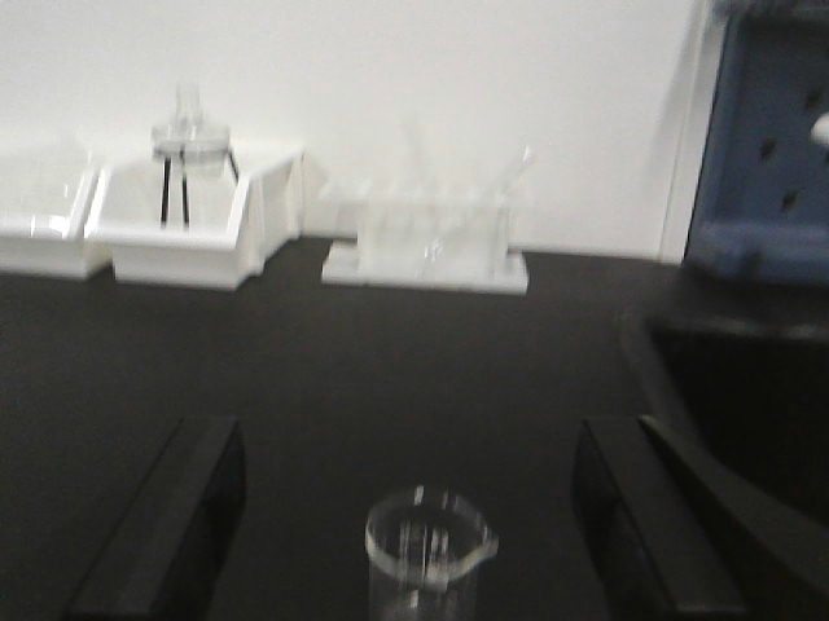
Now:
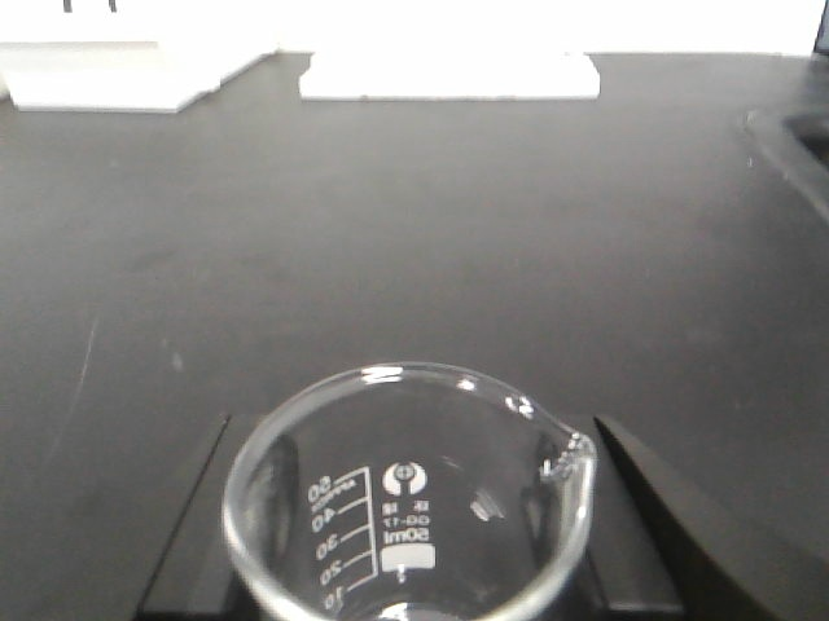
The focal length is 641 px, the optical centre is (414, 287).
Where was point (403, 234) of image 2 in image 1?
[391, 393]
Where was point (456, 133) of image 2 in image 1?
[427, 318]
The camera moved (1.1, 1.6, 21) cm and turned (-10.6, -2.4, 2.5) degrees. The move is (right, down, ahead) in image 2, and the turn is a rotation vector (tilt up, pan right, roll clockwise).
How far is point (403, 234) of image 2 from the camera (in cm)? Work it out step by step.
Same point in image 1: (391, 393)
Lens distortion: small
Without the rotation = (391, 393) rotated by (10.6, 2.4, -2.5) degrees = (420, 274)
Shift in y = 274 - 234 = 40 px
Pixels from centre = 274 - 287 = -13 px
Depth = (focal length * move down - pixels from centre * move ahead) / shift = (641 * 1.6 - (-13) * 21) / 40 = (1025.6 - (-273)) / 40 = 1298.6 / 40 = 32.5 cm
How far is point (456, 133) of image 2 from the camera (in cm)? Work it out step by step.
Same point in image 1: (427, 318)
Lens distortion: small
Without the rotation = (427, 318) rotated by (10.6, 2.4, -2.5) degrees = (453, 198)
Shift in y = 198 - 133 = 65 px
Pixels from centre = 198 - 287 = -89 px
Depth = (focal length * move down - pixels from centre * move ahead) / shift = (641 * 1.6 - (-89) * 21) / 65 = (1025.6 - (-1869)) / 65 = 2894.6 / 65 = 44.5 cm
